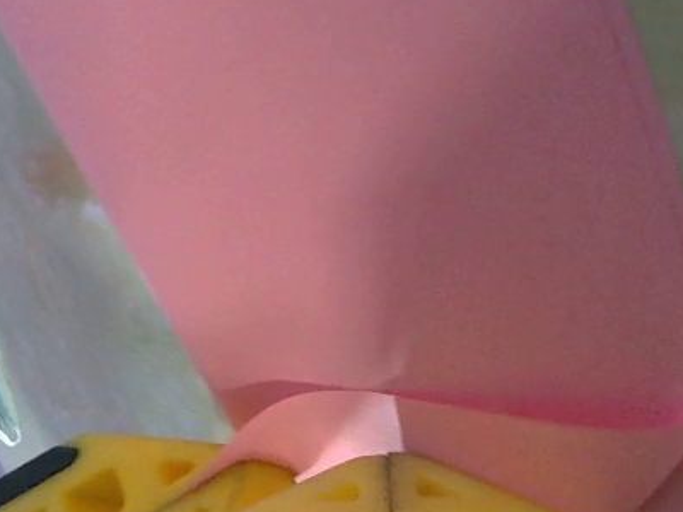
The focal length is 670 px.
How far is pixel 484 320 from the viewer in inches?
2.69

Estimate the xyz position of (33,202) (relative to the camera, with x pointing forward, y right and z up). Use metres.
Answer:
(0.171, -0.078, 0.014)

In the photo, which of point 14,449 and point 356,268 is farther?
point 14,449

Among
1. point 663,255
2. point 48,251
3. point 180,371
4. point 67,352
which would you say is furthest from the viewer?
point 67,352

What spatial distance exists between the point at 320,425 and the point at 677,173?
2.69 inches

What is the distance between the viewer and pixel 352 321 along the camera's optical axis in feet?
0.282

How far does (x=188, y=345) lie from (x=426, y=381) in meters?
0.066

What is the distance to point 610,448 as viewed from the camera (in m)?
0.063

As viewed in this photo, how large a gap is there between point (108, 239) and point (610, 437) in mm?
112

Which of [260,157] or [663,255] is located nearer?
[663,255]

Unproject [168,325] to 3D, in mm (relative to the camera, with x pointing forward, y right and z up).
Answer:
(139, -35, -14)

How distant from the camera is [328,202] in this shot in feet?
0.258

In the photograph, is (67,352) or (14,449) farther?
(14,449)

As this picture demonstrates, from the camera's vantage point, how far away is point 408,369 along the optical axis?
81mm

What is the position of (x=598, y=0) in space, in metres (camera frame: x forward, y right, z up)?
(0.045, 0.018, 0.018)

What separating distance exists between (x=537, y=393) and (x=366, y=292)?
0.078 ft

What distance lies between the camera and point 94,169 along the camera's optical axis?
0.422ft

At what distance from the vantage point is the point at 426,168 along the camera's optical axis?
65mm

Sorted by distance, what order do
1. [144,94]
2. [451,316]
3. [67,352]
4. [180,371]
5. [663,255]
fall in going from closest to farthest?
[663,255] < [451,316] < [144,94] < [180,371] < [67,352]

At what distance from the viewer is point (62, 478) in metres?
0.120

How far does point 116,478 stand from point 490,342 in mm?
79

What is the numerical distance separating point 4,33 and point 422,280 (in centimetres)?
10.9

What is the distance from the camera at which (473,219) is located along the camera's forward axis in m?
0.063
